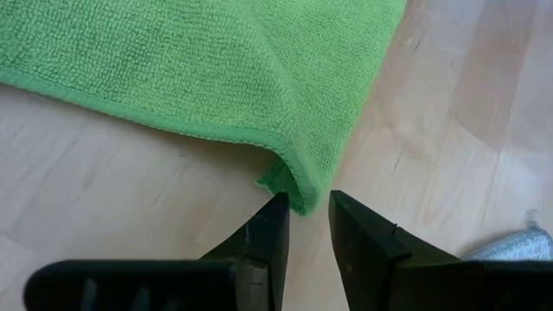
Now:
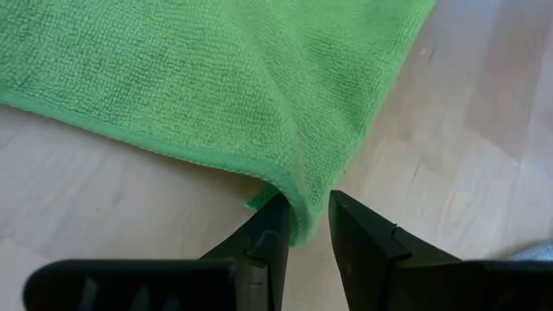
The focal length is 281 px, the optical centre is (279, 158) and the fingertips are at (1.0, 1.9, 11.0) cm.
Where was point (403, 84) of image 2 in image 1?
[387, 72]
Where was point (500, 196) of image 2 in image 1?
[479, 187]
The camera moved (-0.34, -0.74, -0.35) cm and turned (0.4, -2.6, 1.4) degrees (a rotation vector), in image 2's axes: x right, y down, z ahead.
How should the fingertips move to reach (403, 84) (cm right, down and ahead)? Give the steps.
Match in image 1: (387, 72)
Lens distortion: small
With the camera's turn undone = (387, 72) rotated by (-0.4, 2.6, -1.4) degrees = (399, 70)
Parallax in y = 70 - 84 = -14 px
Pixels from centre = 70 - 158 = -88 px
Depth = (focal length * move down - pixels from centre * move ahead) / parallax = (281 * (-0.74) - (-88) * (-0.35)) / (-14) = (-207.94 - 30.8) / (-14) = -238.74 / (-14) = 17.1 cm
Right of the camera = (x - centre x) * depth / focal length = (403 - 279) * 17.1 / 281 = 7.5 cm
Down from the camera = (y - centre y) * depth / focal length = (84 - 158) * 17.1 / 281 = -4.5 cm
Offset = (right, down, depth) - fingertips = (7.5, -4.5, 17.1) - (1.0, 1.9, 11.0) = (6.5, -6.4, 6.1) cm
Between the fingers? no
